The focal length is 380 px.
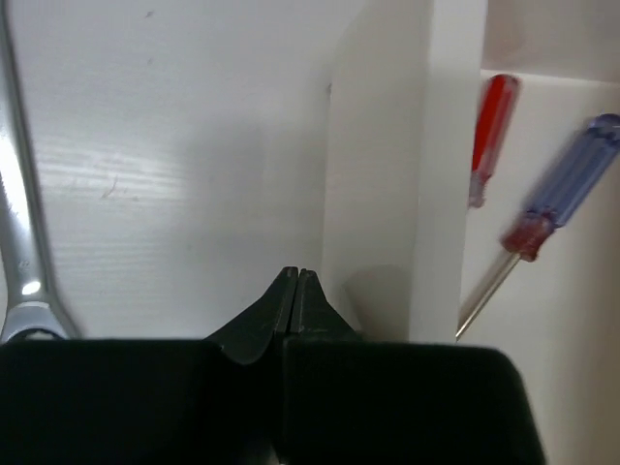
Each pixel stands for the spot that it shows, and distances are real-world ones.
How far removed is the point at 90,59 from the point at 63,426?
0.21 meters

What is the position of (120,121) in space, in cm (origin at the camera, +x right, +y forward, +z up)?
(-10.0, 19.9, 6.0)

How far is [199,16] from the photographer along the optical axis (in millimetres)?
202

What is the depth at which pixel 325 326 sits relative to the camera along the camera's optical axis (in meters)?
0.09

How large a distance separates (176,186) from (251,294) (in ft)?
0.25

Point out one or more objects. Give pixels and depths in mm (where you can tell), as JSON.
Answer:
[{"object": "blue screwdriver", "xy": [566, 189]}, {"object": "silver wrench", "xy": [19, 232], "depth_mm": 192}, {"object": "red screwdriver", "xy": [493, 131]}]

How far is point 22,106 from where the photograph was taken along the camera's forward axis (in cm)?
18.6

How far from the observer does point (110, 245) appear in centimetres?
20.7

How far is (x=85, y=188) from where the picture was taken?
7.85 inches

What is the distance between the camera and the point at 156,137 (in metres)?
0.20

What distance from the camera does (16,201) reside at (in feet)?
0.62

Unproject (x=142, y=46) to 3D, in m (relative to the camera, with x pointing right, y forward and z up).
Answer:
(-0.087, 0.197, 0.099)

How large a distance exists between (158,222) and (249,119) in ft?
0.25

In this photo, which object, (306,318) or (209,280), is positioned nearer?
(306,318)

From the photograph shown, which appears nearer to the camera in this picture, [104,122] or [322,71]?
[104,122]

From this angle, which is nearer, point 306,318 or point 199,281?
point 306,318

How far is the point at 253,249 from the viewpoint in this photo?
0.23 metres

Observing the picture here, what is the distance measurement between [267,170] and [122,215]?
84 millimetres
